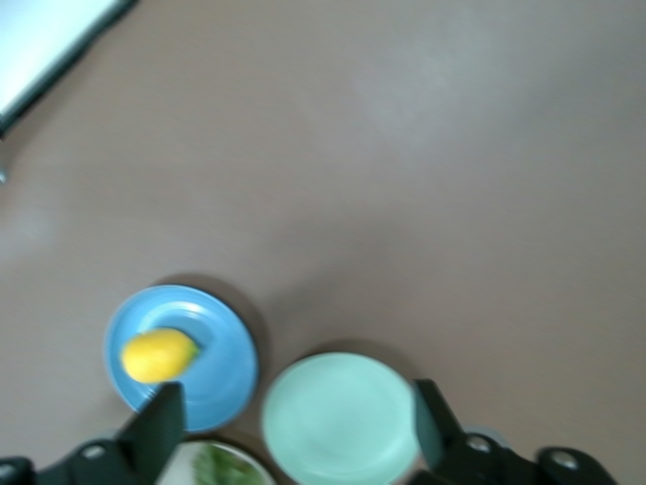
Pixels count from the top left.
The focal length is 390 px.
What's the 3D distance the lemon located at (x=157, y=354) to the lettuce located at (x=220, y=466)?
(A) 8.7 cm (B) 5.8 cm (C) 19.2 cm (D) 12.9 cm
(C) 19.2 cm
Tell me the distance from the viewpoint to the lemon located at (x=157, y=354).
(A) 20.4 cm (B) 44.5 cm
(B) 44.5 cm
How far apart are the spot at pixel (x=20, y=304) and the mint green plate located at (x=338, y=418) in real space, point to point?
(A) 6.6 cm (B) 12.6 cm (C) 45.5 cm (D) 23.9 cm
(C) 45.5 cm
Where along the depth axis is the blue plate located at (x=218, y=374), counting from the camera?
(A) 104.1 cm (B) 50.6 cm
(B) 50.6 cm
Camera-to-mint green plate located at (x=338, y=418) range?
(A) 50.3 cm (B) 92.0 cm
(A) 50.3 cm
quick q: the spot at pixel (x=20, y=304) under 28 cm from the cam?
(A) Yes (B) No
(B) No
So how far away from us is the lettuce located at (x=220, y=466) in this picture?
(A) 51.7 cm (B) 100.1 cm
(A) 51.7 cm
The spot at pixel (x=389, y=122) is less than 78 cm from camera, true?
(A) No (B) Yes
(B) Yes
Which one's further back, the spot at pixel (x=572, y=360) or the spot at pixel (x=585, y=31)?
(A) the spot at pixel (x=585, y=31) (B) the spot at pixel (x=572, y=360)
(B) the spot at pixel (x=572, y=360)
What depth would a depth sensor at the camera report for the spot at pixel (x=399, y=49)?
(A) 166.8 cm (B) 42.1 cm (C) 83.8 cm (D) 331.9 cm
(B) 42.1 cm
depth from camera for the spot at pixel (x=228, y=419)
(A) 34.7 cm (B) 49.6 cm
(B) 49.6 cm
